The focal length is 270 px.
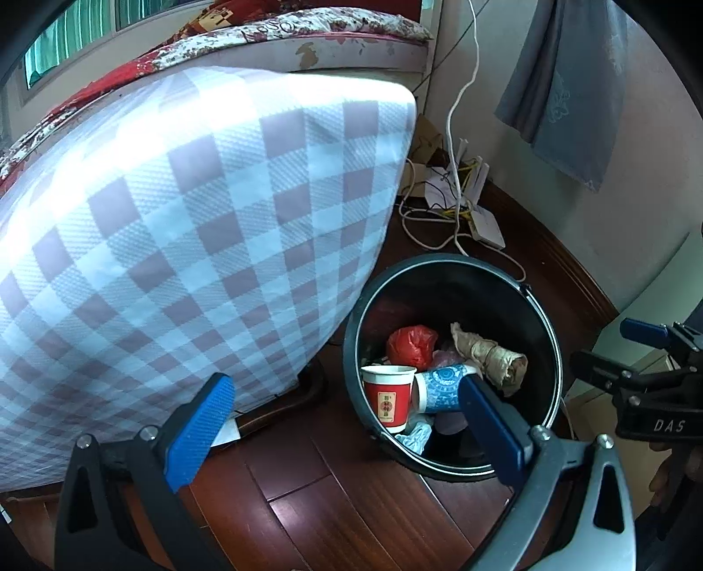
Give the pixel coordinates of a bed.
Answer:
(308, 39)

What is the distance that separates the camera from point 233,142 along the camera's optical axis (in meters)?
0.065

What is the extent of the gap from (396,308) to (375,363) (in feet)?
0.354

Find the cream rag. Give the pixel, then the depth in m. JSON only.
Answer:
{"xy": [487, 355], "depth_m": 0.294}

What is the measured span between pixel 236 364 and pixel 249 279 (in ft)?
0.253

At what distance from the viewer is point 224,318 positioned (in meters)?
0.121

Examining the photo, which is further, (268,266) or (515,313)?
(515,313)

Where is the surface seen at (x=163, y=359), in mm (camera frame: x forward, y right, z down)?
(112, -92, 30)

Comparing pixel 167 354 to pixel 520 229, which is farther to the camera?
pixel 520 229

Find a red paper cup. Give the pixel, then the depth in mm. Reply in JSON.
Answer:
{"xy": [388, 396], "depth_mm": 301}

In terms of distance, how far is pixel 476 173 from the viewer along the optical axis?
631 mm

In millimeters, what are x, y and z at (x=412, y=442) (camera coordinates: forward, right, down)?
(291, 85, 175)

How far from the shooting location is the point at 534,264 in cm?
62.9

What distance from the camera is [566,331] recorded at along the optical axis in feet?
1.683

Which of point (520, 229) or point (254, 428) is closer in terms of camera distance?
point (254, 428)

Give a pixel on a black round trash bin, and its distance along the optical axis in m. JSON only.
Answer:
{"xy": [541, 318], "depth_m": 0.247}

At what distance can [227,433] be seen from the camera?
301 millimetres

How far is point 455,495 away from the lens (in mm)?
333

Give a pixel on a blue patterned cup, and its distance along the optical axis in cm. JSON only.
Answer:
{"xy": [440, 386], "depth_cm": 30.0}

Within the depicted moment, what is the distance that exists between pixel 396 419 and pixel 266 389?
0.538 ft

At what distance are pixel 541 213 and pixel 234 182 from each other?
0.844 metres

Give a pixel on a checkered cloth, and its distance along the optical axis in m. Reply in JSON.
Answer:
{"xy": [184, 228], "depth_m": 0.074}

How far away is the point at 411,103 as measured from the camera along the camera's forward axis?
84 mm
